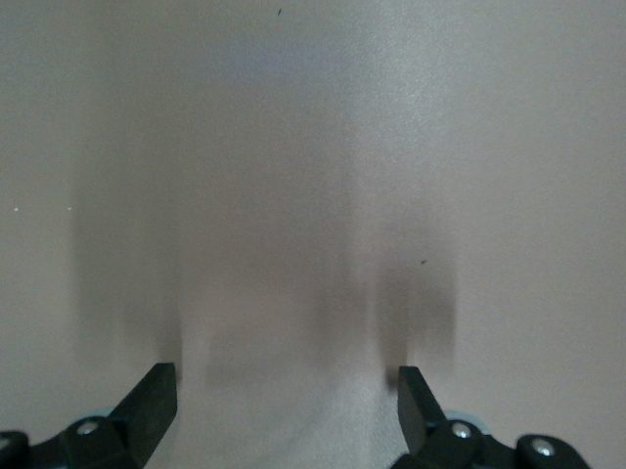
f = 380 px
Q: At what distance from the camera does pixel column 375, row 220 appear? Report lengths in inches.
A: about 6.0in
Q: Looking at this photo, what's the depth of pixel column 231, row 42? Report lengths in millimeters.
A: about 154mm
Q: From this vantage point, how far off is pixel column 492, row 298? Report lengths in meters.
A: about 0.150m
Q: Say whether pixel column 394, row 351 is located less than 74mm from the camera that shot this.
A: no
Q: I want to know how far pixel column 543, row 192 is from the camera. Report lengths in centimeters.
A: about 14.9cm
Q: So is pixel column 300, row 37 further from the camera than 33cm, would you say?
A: no
